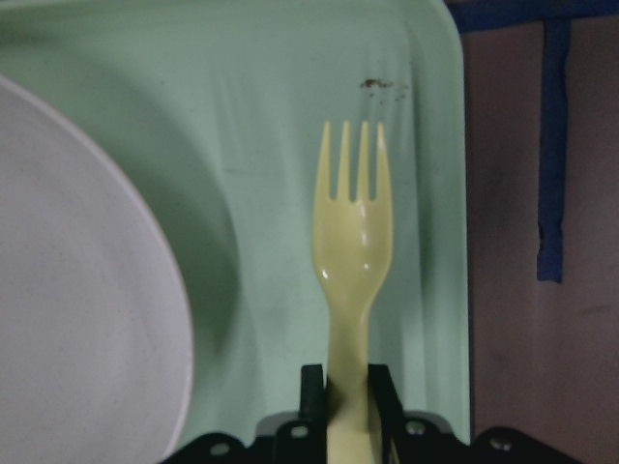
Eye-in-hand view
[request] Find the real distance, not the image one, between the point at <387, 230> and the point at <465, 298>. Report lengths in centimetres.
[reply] 5.1
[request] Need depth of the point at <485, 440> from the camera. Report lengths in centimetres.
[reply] 10.6
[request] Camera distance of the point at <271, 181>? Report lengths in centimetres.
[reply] 16.9
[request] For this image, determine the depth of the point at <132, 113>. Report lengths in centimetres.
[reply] 16.1
